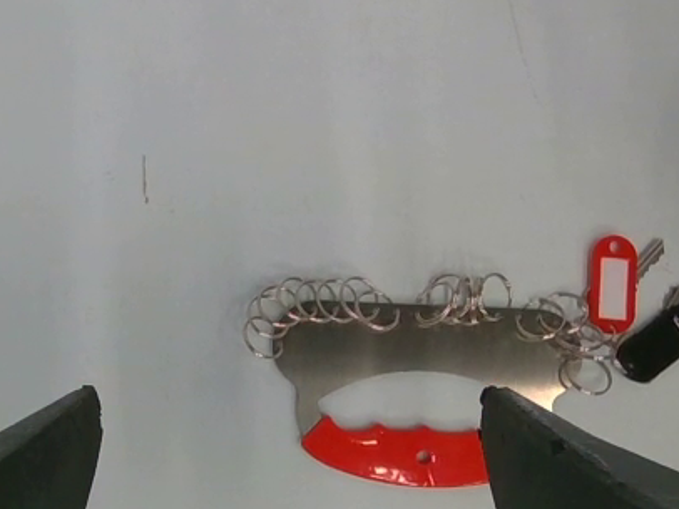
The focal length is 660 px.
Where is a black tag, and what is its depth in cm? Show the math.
Position in the image: (658, 344)
Edges: (646, 323), (675, 360)
Apparent size = sqrt((675 - 646)^2 + (360 - 323)^2) = 47 px
Physical size ≈ 2.2 cm
Depth = focal length * physical size / apparent size = 660 * 2.2 / 47 = 30.9 cm
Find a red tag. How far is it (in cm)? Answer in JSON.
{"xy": [611, 282], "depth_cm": 31.9}
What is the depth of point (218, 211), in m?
0.333
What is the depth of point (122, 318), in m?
0.330
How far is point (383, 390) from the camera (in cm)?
32.1
